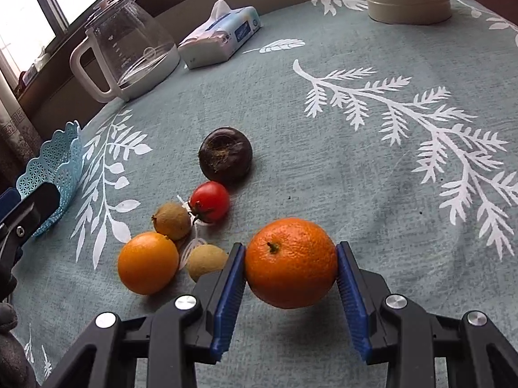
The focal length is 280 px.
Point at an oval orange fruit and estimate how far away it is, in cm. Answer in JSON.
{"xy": [292, 264], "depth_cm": 10.0}
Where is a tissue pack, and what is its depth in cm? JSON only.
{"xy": [227, 29], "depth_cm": 37.0}
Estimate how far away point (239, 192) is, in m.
0.193
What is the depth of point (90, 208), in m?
0.258
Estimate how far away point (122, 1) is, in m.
0.349
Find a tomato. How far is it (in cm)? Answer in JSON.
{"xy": [209, 201], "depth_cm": 17.3}
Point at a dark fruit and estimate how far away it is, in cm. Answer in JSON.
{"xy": [224, 153], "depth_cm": 19.6}
